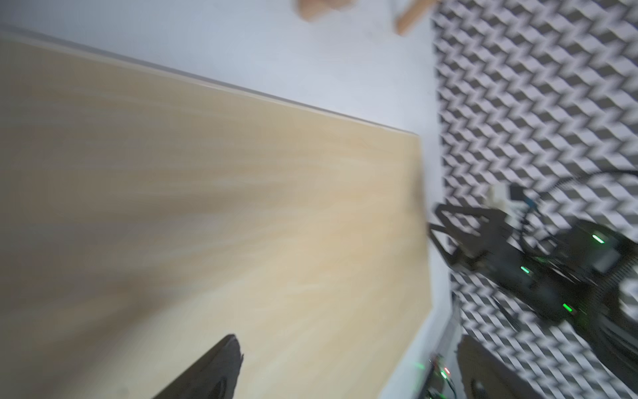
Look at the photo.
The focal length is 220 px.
Depth order question: does the point at (215, 155) come after the point at (133, 352) going away from the camera? Reply YES or NO.
YES
At what distance from the camera does the point at (95, 115) appear? Report lengths in cm.
around 9.5 cm
depth check: the point at (102, 173) beyond the point at (385, 105)? Reply YES or NO.
NO
Which one's nearer, the point at (395, 147) or the point at (263, 101)?
the point at (263, 101)
Based on this photo, what's the distance between the point at (385, 105) and the point at (395, 147)? Report lengths in cm.
around 5.9 cm
What's the as-the-crow-flies distance from the point at (133, 352) to the point at (102, 173)? Report lengths in cm.
around 7.7 cm
how far is it the point at (263, 101) to the point at (95, 115)
Report lengths in cm.
around 9.1 cm
